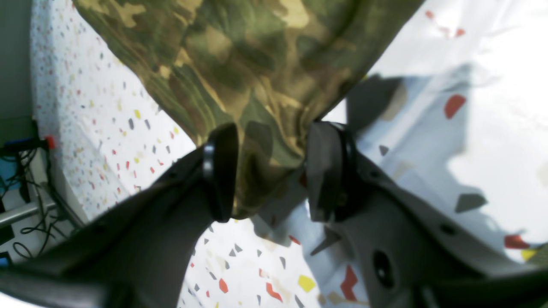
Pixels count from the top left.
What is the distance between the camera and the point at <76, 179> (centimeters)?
46
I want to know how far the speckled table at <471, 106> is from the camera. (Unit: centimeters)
8
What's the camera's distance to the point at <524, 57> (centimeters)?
7
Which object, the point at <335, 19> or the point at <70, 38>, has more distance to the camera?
point at <70, 38>
